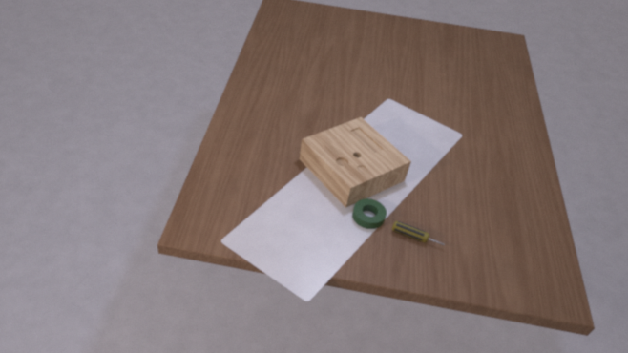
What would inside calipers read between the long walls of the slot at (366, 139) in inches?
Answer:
1.0 in
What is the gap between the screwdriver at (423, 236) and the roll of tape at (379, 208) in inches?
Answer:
0.8 in
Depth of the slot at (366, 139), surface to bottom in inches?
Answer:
0.2 in
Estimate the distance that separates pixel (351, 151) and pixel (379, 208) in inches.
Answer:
5.6 in
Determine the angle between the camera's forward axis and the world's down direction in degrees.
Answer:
47 degrees
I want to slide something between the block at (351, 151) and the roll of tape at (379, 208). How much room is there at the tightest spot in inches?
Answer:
0.4 in
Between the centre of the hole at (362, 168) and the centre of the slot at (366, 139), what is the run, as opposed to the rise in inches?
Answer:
3.8 in
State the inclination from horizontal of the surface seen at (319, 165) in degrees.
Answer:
89 degrees
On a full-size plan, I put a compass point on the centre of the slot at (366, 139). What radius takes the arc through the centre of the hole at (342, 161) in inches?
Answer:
3.8 in
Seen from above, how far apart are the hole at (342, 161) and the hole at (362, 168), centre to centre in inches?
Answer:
1.7 in
